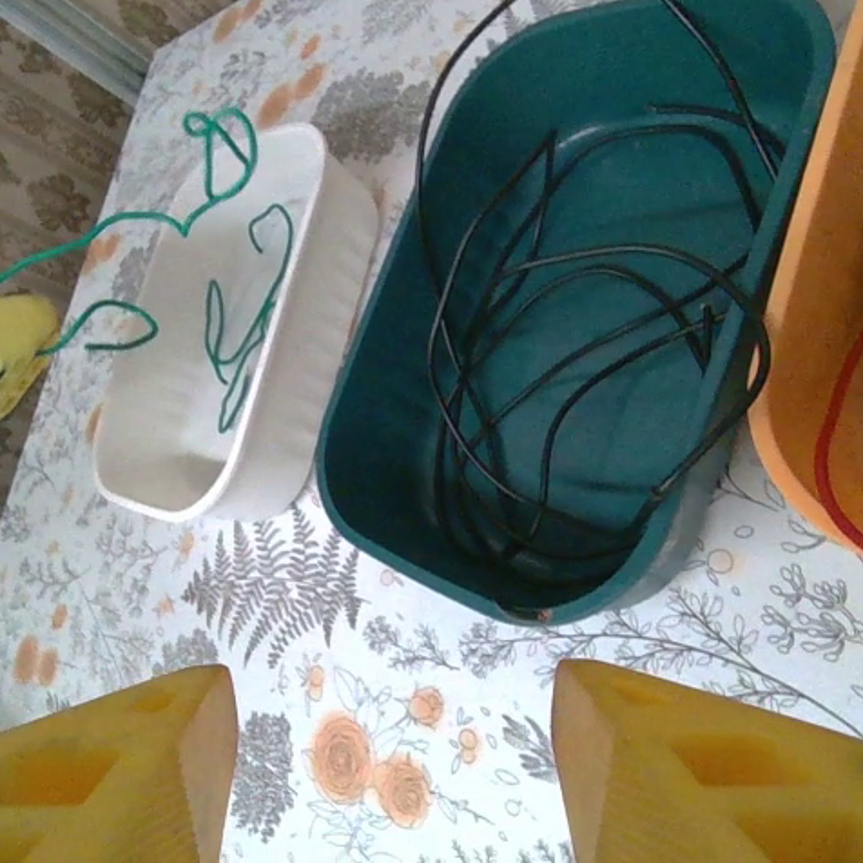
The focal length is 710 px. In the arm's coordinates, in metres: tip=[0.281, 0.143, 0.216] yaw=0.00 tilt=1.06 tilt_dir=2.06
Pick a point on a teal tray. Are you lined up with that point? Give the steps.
Teal tray: pixel (588, 69)
Spot straight below the gripper: (778, 727)
Error right in the picture ≈ -0.004 m
Error up in the picture ≈ 0.272 m
Picture right, in the arm's axes = (cos(yaw), sin(yaw)) = (cos(0.00), sin(0.00)) = (1.000, 0.000)
Picture up, in the arm's axes = (-sin(yaw), cos(yaw)) = (0.000, 1.000)
Move = error right × picture right + error up × picture up = -0.004 × (1.000, 0.000) + 0.272 × (0.000, 1.000) = (-0.004, 0.272) m
Goal = tip + move = (0.281, 0.143) + (-0.004, 0.272) = (0.277, 0.415) m
Distance to move = √((-0.004)² + 0.272²) = 0.272 m
Lined up (within 0.02 m)? 0.272 ≥ 0.02, so no
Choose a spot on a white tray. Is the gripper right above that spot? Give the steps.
White tray: pixel (165, 463)
Spot straight below the gripper: (778, 727)
Error right in the picture ≈ -0.339 m
Error up in the picture ≈ 0.180 m
Picture right, in the arm's axes = (cos(yaw), sin(yaw)) = (cos(0.00), sin(0.00)) = (1.000, 0.000)
Picture up, in the arm's axes = (-sin(yaw), cos(yaw)) = (0.000, 1.000)
Move = error right × picture right + error up × picture up = -0.339 × (1.000, 0.000) + 0.180 × (0.000, 1.000) = (-0.339, 0.180) m
Goal = tip + move = (0.281, 0.143) + (-0.339, 0.180) = (-0.058, 0.323) m
Distance to move = √((-0.339)² + 0.180²) = 0.384 m
Lined up (within 0.02 m)? 0.384 ≥ 0.02, so no
